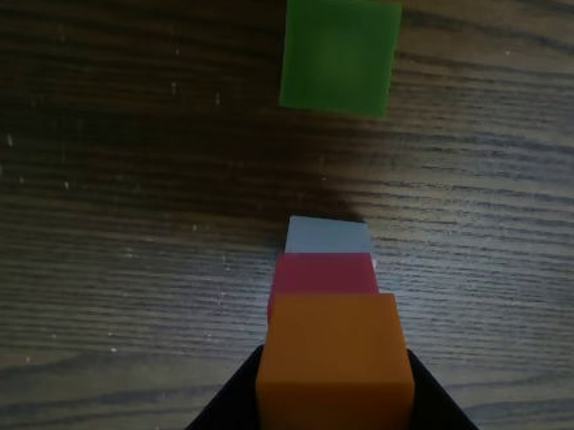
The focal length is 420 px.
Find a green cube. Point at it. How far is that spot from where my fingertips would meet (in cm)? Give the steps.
Where the fingertips would meet: pixel (329, 373), depth ≈ 9.6 cm
Green cube: pixel (341, 52), depth ≈ 9.8 cm
Forward = object depth − fingertip depth = 9.8 − 9.6 = 0.2 cm
Right of the fingertips ≈ 0.3 cm
Down from the fingertips ≈ -7.4 cm
Total distance = √(forward² + right² + down²) = √(0.2² + 0.3² + (-7.4)²) = 7.4 cm
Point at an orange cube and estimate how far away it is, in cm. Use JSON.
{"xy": [335, 365], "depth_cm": 7.6}
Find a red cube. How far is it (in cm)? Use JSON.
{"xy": [322, 275], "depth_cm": 10.9}
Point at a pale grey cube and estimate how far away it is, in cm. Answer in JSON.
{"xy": [326, 233], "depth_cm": 13.3}
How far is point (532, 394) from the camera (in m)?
0.172
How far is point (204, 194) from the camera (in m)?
0.136
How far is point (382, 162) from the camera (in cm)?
13.5
